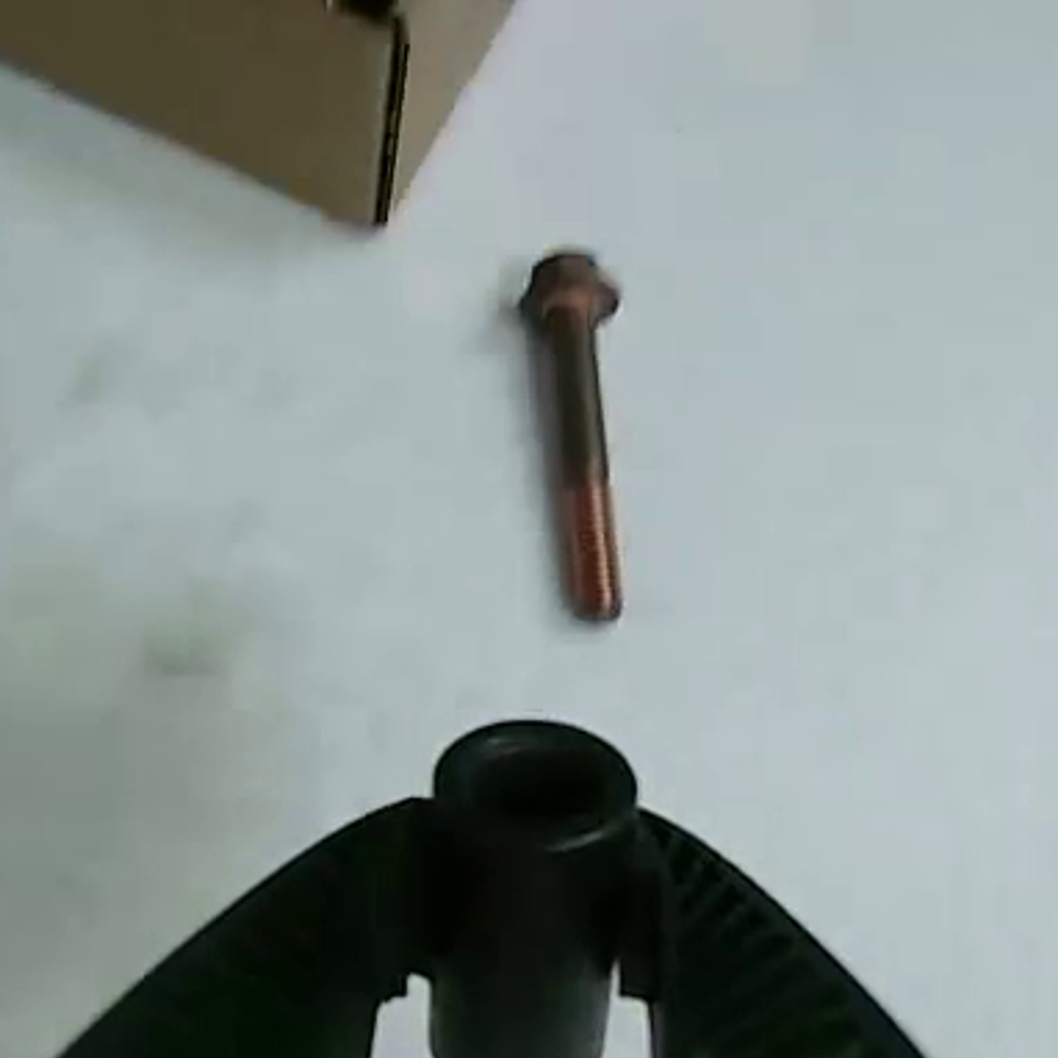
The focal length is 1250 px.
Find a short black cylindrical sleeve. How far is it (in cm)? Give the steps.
Pixel: (533, 954)
Edges: (425, 909), (632, 921)
Size in pixels = sqrt((632 - 425)^2 + (921 - 909)^2) = 207 px
Real size: about 2.2 cm
Distance from the camera = focal length * real size / size in pixels = 1250 * 2.2 / 207 = 13.3 cm
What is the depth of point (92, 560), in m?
0.226
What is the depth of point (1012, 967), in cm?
23.8
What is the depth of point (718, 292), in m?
0.284
